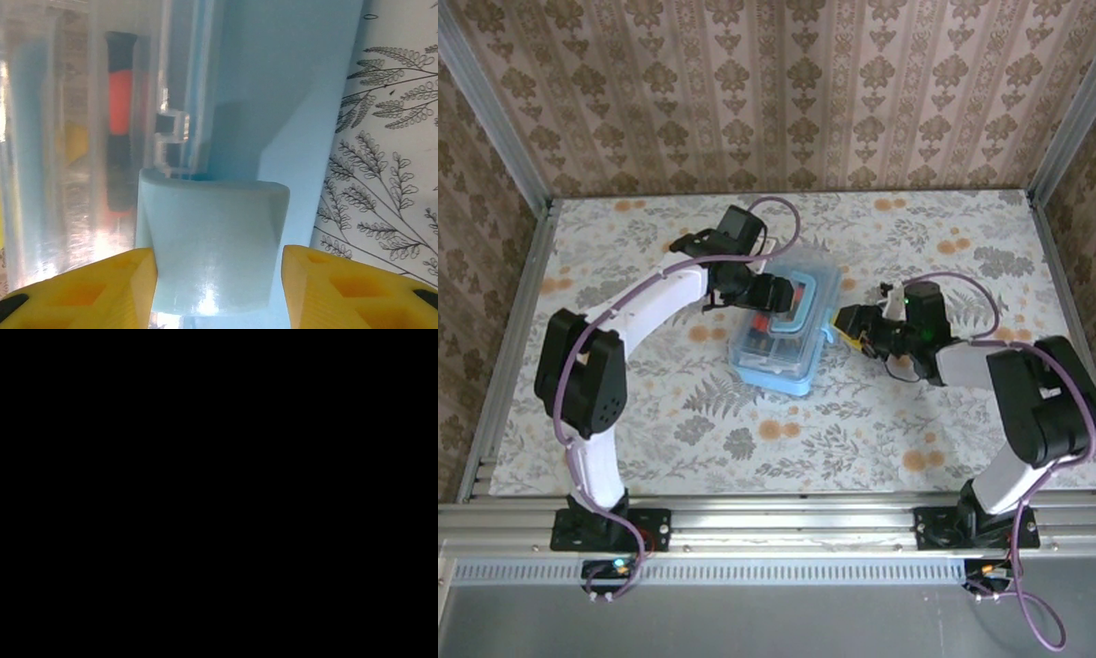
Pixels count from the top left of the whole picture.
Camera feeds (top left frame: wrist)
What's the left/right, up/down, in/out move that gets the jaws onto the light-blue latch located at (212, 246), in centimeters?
0.2 centimetres to the left, 0.2 centimetres up, 0.3 centimetres forward
